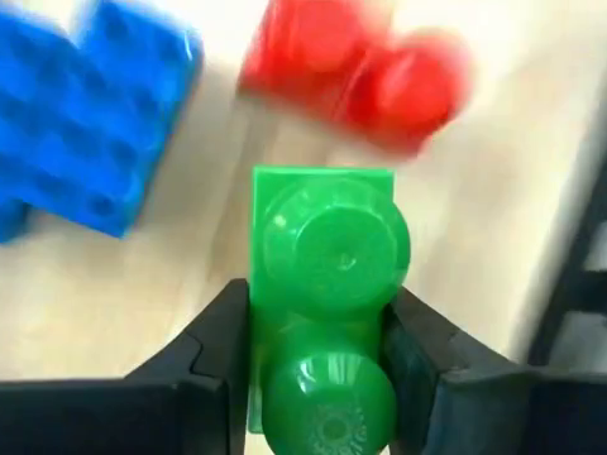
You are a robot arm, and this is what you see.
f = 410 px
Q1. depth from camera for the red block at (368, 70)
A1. Close to 12.2 cm.

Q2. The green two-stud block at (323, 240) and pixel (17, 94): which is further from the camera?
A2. Looks like pixel (17, 94).

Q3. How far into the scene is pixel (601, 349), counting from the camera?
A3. Somewhere near 17.5 cm.

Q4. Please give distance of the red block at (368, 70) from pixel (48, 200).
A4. They're about 9.7 cm apart.

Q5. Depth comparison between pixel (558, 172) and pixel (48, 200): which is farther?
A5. pixel (558, 172)

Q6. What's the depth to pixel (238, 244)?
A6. Approximately 13.8 cm.

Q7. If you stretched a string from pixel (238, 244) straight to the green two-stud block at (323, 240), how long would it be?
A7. I'd say 7.2 cm.

